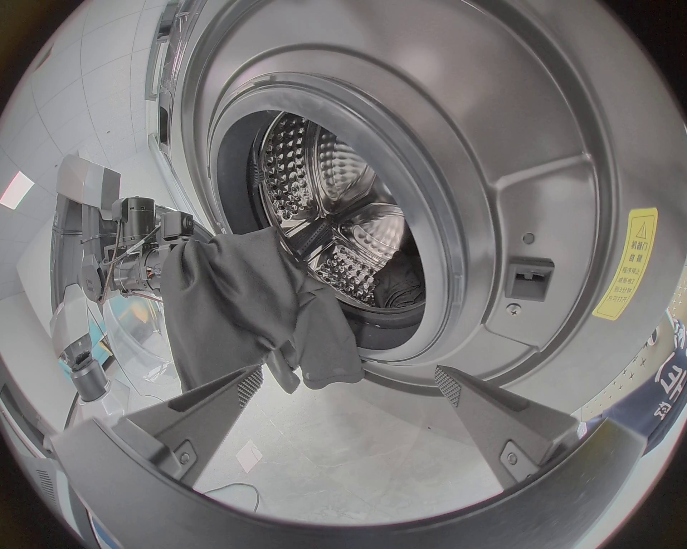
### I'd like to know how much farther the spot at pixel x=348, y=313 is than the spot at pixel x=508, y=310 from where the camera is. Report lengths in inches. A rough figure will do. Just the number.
9

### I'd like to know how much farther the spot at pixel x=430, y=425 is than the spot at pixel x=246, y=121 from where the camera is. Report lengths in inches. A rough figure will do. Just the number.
7

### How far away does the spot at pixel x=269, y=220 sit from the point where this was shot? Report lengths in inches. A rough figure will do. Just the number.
12

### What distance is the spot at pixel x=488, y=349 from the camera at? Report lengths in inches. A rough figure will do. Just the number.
4

